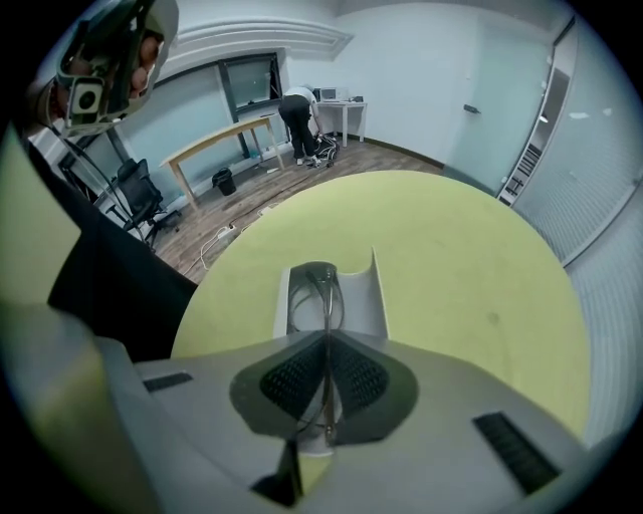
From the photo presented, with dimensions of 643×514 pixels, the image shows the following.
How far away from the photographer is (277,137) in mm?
2268

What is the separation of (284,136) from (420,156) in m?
2.37

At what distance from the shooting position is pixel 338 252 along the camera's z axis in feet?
0.63

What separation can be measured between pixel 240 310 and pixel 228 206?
70.05 inches

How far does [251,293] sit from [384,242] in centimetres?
18.1

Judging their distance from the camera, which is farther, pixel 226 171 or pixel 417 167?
pixel 417 167

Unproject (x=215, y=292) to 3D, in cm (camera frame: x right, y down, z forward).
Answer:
(-14.3, 5.0, 17.1)

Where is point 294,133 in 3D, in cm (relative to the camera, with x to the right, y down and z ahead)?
(-37.6, -154.6, 160.5)

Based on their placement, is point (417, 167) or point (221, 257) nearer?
point (221, 257)

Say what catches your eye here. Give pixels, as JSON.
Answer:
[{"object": "case", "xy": [367, 297]}]

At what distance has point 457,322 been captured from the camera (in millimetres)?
126

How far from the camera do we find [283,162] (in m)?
2.03

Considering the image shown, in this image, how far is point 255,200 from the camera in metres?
1.51

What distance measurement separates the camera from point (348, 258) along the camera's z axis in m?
0.18

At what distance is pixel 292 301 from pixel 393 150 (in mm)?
2999

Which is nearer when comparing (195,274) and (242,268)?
(242,268)

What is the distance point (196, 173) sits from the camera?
174.9cm

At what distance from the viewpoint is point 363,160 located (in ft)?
6.37
